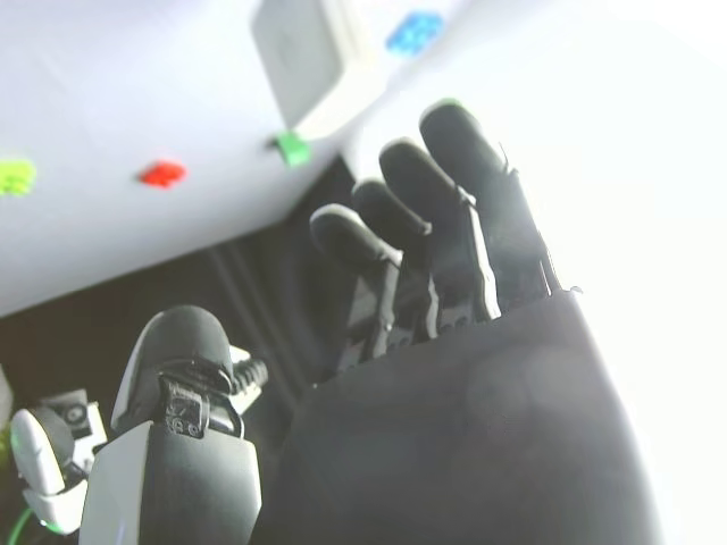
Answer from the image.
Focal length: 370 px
Measured from the camera, the spot at pixel (584, 211) is 22.3 inches away.
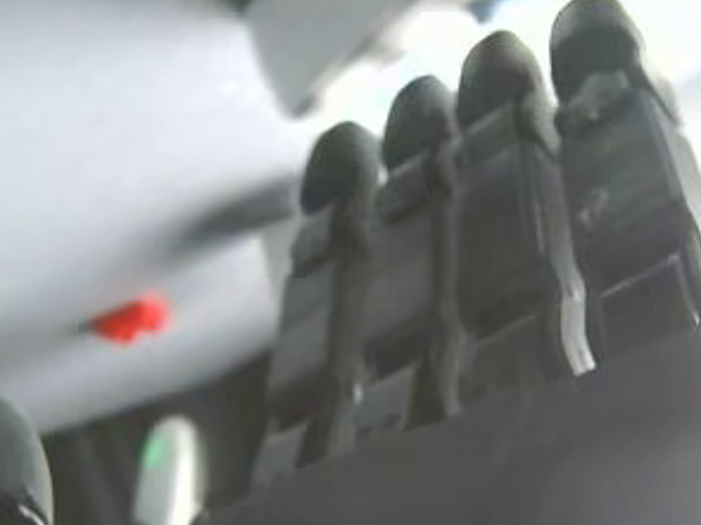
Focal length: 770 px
Measured from the camera, the spot at pixel (139, 84) is 7.4 inches away.
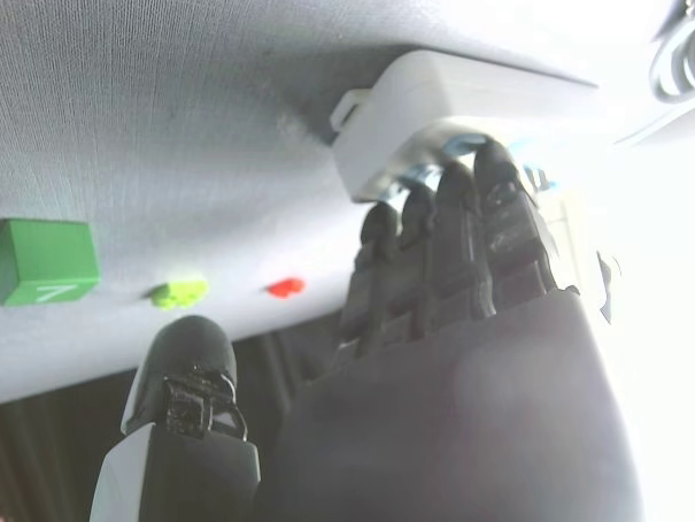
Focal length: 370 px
Measured from the camera, the spot at pixel (5, 54) is 3.3 inches away.
